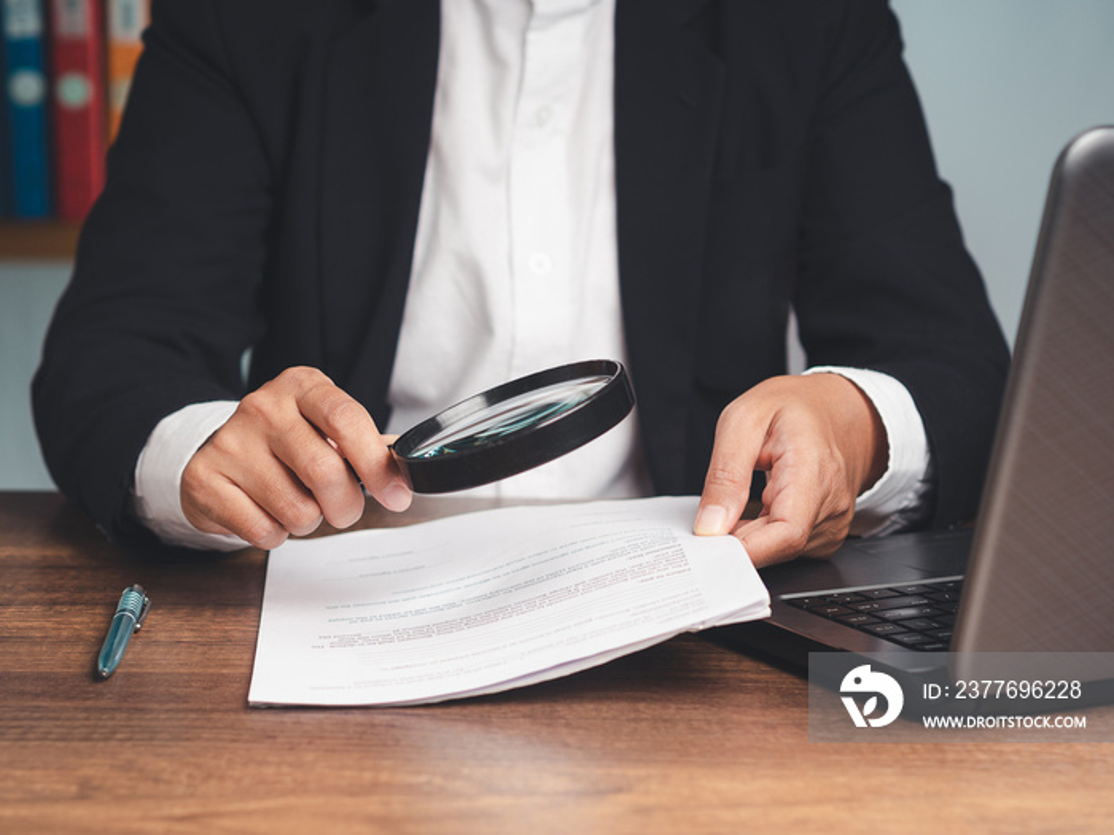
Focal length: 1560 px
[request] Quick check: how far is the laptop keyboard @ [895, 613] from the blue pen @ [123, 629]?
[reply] Roughly 0.328 m
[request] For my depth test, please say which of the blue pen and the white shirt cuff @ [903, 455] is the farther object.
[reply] The white shirt cuff
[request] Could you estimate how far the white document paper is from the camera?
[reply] Roughly 0.667 m
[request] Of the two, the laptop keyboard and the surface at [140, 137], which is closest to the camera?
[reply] The laptop keyboard
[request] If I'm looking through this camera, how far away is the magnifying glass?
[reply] Roughly 0.665 m
